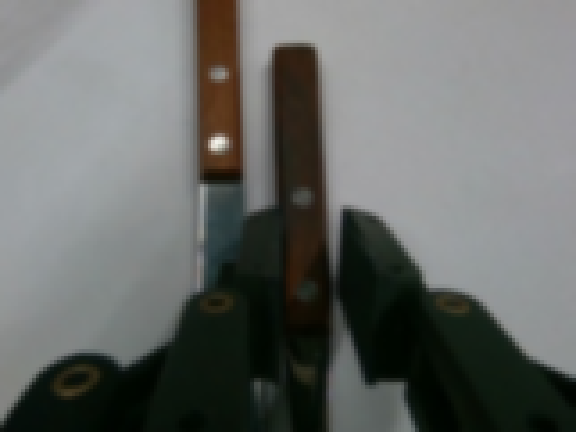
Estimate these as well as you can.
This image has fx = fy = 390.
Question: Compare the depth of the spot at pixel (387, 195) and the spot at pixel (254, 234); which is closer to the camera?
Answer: the spot at pixel (254, 234)

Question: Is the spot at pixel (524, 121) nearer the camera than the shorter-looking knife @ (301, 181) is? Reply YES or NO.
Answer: NO

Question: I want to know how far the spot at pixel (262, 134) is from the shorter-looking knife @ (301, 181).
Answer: 1.5 inches

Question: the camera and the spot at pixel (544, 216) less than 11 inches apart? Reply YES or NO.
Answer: YES

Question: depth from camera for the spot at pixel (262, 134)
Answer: 5.1 inches

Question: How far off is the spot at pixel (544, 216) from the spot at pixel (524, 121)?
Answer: 1.4 inches

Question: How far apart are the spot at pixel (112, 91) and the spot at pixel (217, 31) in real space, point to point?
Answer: 1.7 inches

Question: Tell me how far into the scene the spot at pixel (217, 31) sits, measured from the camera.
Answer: 5.3 inches

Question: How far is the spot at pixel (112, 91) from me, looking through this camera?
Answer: 5.3 inches

